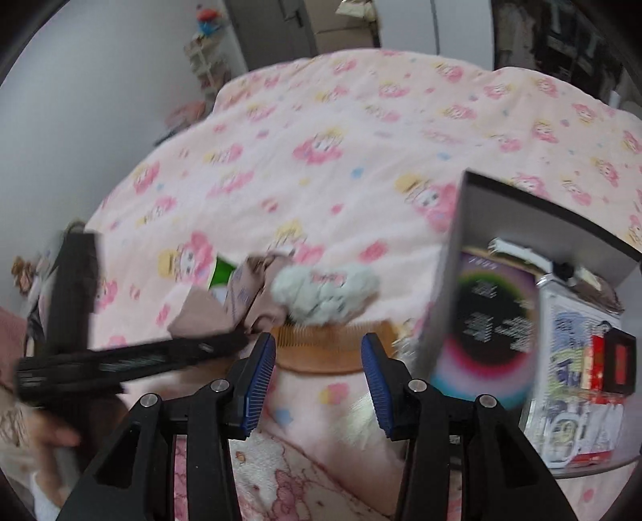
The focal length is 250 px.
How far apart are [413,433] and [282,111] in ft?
2.324

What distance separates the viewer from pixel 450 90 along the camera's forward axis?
47.2 centimetres

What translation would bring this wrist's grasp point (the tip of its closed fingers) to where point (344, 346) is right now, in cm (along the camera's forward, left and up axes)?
(8.8, -2.4, -2.9)

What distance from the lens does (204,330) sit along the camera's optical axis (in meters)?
0.242

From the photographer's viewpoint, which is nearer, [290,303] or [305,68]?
[290,303]

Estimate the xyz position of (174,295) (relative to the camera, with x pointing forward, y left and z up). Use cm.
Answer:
(31.0, 20.2, -3.1)

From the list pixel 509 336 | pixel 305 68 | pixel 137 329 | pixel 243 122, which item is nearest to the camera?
pixel 509 336

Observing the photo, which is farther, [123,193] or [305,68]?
[305,68]

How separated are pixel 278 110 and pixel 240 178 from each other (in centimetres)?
32.5

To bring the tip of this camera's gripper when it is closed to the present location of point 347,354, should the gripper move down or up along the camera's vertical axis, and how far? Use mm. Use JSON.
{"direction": "down", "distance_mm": 35}

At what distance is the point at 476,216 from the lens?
0.732 ft

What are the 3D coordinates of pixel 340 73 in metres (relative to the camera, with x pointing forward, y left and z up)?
(0.581, -0.071, 0.624)

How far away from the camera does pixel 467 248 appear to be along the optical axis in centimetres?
24.6

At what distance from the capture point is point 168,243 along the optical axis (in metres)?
0.341

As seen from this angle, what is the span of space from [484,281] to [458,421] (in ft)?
0.599

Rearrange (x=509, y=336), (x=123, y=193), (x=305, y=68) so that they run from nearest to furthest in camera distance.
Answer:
(x=509, y=336) → (x=123, y=193) → (x=305, y=68)

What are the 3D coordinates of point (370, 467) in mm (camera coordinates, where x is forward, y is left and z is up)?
(160, -46, -166)

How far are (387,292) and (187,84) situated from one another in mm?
2564

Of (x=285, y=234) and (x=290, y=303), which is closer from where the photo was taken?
(x=290, y=303)

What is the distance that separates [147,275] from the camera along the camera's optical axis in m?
0.328

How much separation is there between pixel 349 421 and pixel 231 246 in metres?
0.268

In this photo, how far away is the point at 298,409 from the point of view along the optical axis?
0.202 metres

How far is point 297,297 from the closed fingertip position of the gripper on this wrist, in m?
0.102

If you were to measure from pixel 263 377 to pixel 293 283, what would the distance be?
14.0 cm

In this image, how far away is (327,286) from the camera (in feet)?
0.769

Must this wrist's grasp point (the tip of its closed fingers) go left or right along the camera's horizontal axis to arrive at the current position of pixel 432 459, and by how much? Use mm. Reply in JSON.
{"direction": "right", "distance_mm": 28}

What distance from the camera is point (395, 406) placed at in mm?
69
